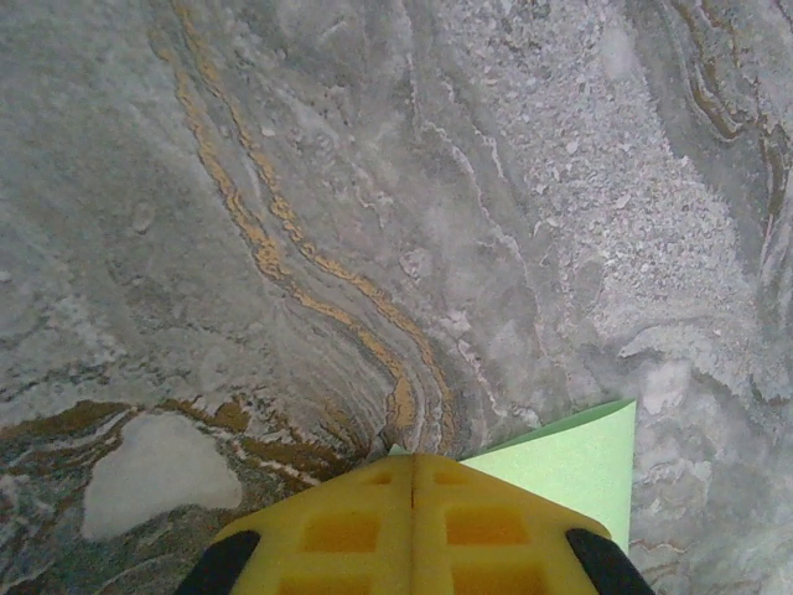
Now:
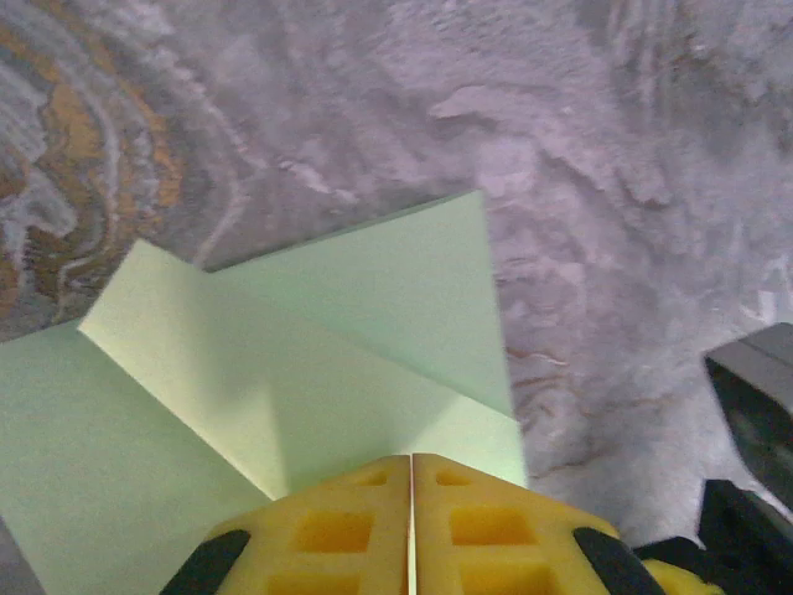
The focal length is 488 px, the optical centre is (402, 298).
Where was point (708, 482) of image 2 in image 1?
out of view
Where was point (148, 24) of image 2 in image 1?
[457, 325]
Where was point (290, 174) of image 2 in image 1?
[520, 418]
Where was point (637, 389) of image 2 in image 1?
[741, 572]
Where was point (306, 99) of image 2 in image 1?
[540, 360]
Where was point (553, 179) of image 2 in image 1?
[698, 392]
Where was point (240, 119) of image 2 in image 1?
[497, 383]
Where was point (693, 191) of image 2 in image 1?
out of view
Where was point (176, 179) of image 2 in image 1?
[452, 433]
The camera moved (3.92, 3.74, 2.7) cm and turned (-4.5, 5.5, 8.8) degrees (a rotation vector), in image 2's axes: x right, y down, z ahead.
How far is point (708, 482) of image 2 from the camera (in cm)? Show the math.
Same point in image 1: out of view, so can't triangulate
Estimated depth ~ 16.5 cm
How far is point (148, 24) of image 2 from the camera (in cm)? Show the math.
Same point in image 1: (457, 325)
Lens distortion: small
With the camera's turn undone = (457, 325) rotated by (4.5, -5.5, -8.8) degrees = (411, 282)
Shift in x = 411 - 148 = 263 px
Pixels from centre = 411 - 402 = 9 px
Depth = (focal length * move right - pixels from centre * move ahead) / shift = (488 * 3.92 - 9 * 2.7) / 263 = (1912.96 - 24.3) / 263 = 1888.66 / 263 = 7.2 cm
